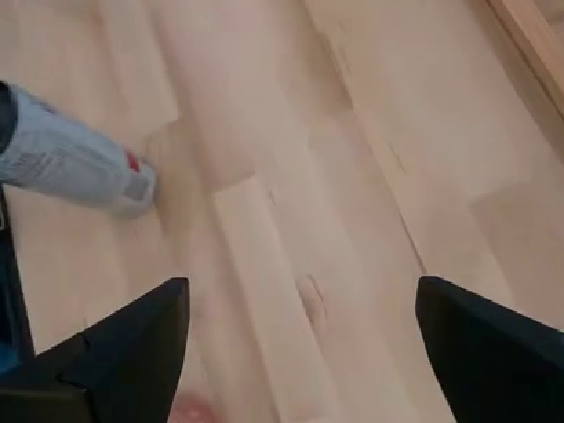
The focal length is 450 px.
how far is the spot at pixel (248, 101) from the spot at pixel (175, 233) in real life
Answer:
Around 5.0 inches.
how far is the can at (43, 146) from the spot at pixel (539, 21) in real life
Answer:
Around 13.5 inches.
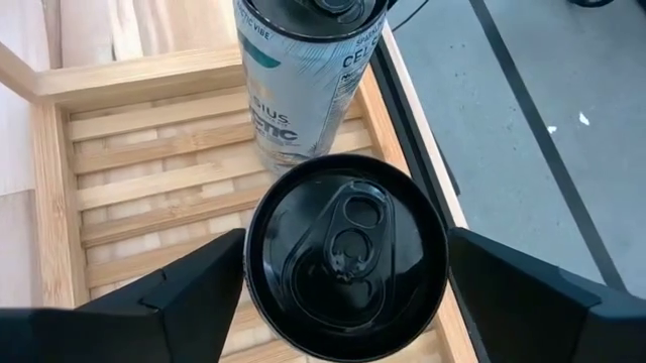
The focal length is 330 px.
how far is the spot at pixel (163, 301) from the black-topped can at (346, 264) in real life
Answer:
Around 2.0 inches.
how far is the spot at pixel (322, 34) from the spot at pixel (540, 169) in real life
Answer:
Around 54.7 inches.
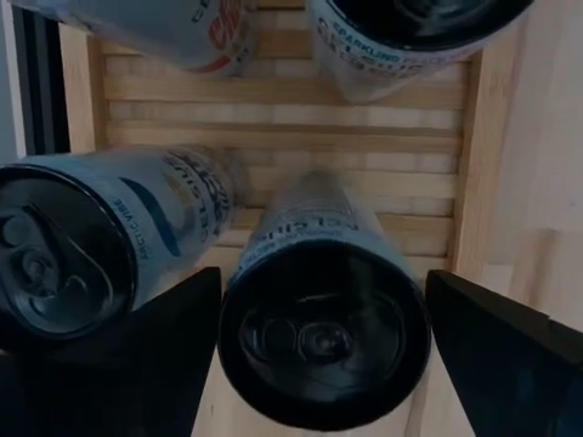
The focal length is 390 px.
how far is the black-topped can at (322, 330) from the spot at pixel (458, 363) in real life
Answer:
Around 1.3 inches.
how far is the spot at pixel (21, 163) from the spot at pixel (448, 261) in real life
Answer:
Around 9.0 inches.
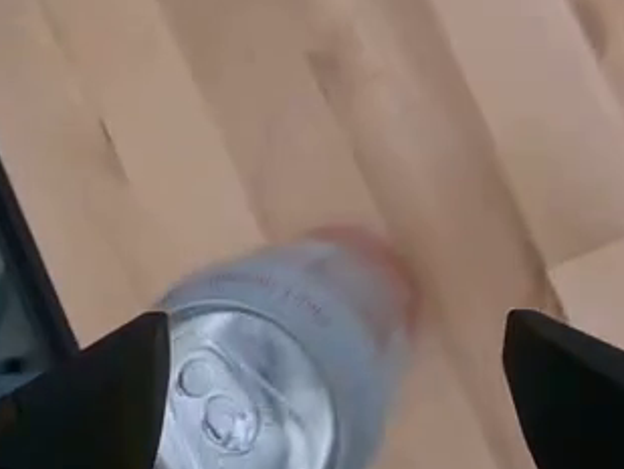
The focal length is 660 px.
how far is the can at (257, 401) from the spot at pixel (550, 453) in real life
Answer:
Around 2.8 inches.
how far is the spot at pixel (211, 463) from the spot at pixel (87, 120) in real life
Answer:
Around 7.2 inches.
